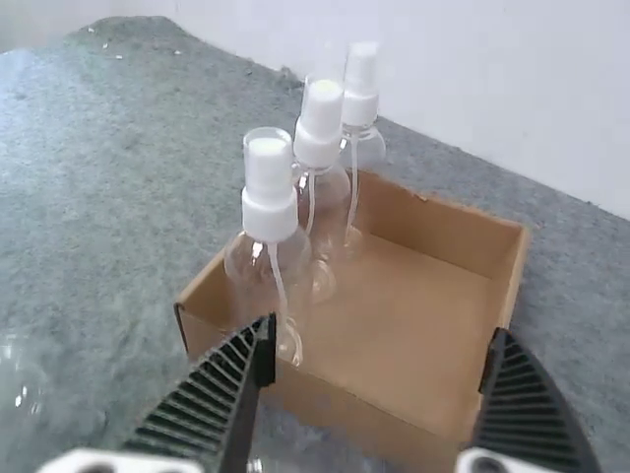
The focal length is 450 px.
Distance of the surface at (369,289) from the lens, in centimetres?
30.3 cm
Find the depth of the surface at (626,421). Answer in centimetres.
25.0 cm
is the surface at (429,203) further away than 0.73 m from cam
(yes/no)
no
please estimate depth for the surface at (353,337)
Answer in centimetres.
27.9 cm
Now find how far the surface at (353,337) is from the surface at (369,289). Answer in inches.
1.5 in
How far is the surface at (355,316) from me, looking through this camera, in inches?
11.4 in
